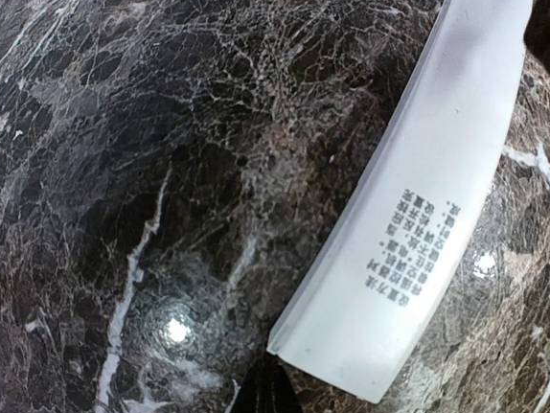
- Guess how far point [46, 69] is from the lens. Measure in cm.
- 11.0 cm
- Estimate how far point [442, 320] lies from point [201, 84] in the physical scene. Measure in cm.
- 11.2 cm
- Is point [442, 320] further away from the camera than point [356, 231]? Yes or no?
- Yes
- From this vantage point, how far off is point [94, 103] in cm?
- 10.7 cm
